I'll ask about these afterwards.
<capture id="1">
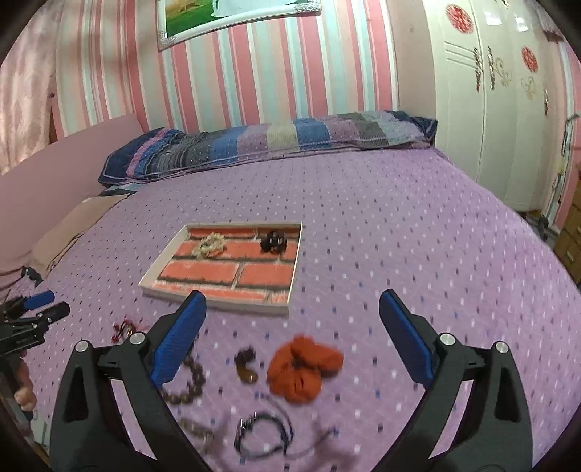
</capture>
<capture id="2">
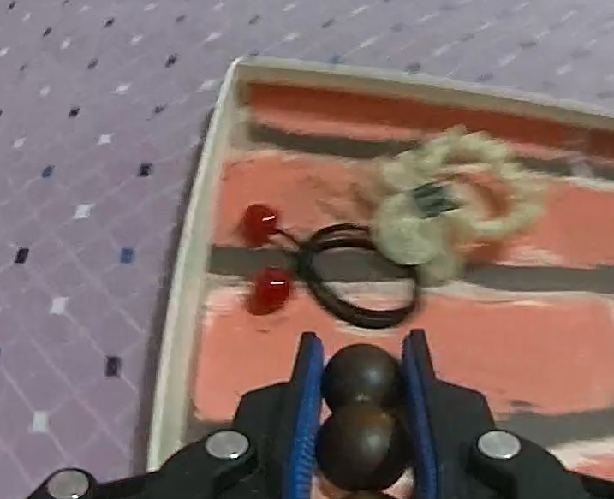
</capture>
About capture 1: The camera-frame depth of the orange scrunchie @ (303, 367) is 9.4 in.
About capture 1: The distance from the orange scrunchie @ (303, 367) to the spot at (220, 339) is 5.8 in.
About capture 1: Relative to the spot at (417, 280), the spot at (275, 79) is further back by 40.8 in.
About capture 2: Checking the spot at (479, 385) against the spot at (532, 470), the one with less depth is the spot at (532, 470).
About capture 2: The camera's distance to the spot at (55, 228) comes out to 8.8 in.
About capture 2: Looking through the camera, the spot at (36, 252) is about 8.4 in away.
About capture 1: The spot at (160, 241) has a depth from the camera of 23.0 in.
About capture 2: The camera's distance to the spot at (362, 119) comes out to 10.9 in.
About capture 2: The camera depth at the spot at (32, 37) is 12.6 in.
